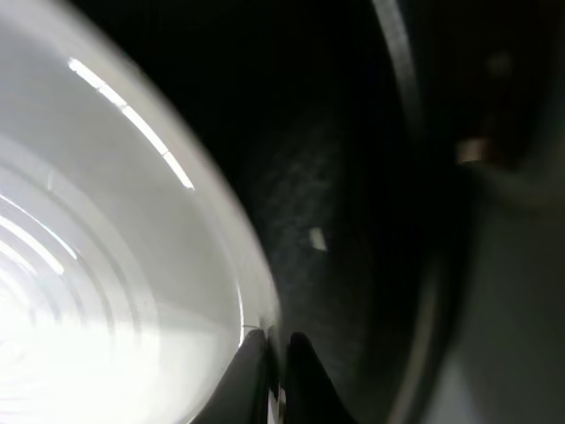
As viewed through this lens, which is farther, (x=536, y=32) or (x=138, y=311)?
(x=138, y=311)

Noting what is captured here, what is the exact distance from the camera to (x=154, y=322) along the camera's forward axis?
4.37 inches

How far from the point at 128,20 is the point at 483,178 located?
9.3cm

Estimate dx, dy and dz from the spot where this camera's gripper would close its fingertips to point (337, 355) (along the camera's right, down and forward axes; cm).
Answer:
(2.0, 1.0, 2.6)

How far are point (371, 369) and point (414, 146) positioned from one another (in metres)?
0.071

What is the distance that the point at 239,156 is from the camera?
3.76 inches

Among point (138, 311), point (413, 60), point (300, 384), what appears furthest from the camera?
point (138, 311)

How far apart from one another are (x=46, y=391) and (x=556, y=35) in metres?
0.169

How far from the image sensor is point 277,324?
0.378ft

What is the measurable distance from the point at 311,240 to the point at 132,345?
0.204 ft

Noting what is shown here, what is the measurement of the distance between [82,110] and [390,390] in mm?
122

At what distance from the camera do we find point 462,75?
0.089 m

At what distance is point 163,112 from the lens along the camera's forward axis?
90 mm

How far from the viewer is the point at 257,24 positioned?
0.277ft

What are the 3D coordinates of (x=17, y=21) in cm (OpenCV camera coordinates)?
(-5.6, -4.0, 7.8)

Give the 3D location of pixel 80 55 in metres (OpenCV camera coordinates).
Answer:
(-0.045, -0.035, 0.083)

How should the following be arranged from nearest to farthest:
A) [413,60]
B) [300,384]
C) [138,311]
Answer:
[300,384]
[413,60]
[138,311]

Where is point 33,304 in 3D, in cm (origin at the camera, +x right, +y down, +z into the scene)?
(-7.1, 2.6, 10.6)

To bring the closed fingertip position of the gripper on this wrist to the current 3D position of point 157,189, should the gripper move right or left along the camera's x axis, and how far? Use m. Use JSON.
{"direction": "left", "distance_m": 0.029}

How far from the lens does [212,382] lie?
11.2cm

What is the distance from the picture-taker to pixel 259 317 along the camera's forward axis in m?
0.111

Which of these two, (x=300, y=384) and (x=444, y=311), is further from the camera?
(x=444, y=311)

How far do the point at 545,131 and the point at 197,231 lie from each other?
3.58 inches

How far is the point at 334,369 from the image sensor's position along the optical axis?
12.3cm

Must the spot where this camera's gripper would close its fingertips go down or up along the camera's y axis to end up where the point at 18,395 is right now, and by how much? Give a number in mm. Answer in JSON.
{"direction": "down", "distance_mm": 24}

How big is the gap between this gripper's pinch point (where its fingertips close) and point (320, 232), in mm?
34
